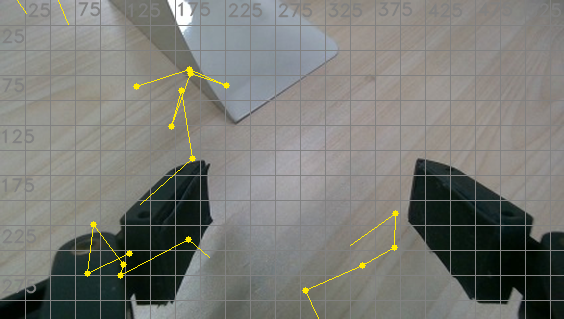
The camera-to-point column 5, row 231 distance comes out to 119 mm.
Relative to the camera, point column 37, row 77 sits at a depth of 157 mm.
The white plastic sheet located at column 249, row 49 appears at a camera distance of 173 mm.
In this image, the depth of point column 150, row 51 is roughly 170 mm.
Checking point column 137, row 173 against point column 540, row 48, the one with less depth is point column 137, row 173.
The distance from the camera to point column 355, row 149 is 145 mm.
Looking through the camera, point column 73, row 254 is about 59 mm away.
